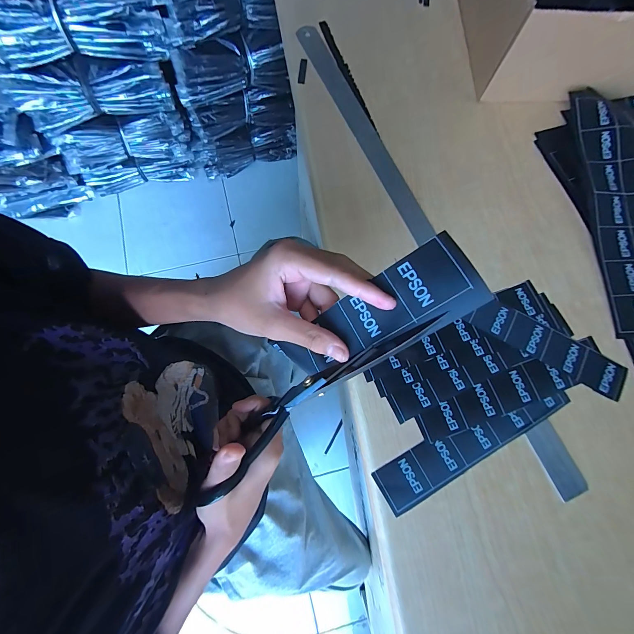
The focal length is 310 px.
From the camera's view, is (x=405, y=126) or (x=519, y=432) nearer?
(x=519, y=432)

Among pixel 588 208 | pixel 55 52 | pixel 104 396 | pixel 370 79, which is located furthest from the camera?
pixel 55 52

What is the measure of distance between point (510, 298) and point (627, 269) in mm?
138

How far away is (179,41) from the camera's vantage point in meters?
0.783

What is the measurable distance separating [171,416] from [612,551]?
436mm

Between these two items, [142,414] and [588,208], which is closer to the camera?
[142,414]

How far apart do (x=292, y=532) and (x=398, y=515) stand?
0.850ft

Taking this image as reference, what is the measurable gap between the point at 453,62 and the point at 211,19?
65.4 centimetres

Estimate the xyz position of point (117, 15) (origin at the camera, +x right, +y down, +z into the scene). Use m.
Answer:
(-0.462, -0.693, 0.732)

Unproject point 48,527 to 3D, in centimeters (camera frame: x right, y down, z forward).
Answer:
(-13.7, 10.8, 15.5)

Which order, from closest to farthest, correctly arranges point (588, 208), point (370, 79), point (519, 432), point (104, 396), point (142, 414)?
point (104, 396), point (142, 414), point (519, 432), point (588, 208), point (370, 79)

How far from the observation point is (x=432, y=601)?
265 millimetres

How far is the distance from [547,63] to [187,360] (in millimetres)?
522

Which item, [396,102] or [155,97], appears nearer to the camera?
[396,102]

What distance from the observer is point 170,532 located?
23.9cm

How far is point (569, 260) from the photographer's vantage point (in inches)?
14.03

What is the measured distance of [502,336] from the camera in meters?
0.329

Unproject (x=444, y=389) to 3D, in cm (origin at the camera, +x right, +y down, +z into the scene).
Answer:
(12.8, 7.4, 31.5)

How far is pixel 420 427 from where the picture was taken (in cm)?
30.6

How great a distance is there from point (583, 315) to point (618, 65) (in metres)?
0.288

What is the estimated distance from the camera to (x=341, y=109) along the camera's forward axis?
390 mm

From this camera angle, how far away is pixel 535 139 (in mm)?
397

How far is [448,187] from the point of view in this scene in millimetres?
376
